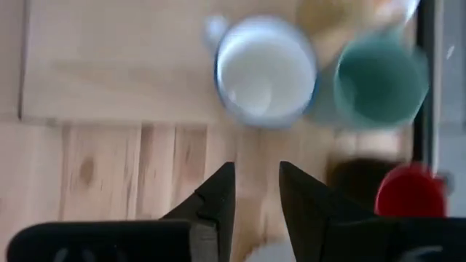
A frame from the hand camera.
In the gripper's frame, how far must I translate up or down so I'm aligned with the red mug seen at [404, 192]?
11.2 cm down
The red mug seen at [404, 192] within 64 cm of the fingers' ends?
yes
